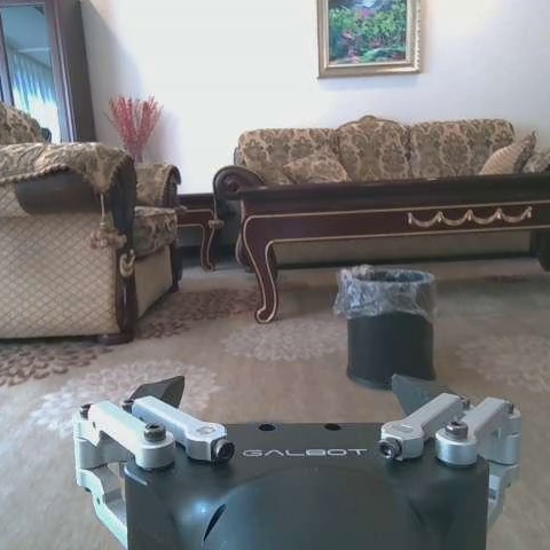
Ignore everything else; how wide is the trash bin?
A. 11.6 cm
B. 19.8 cm
=> B. 19.8 cm
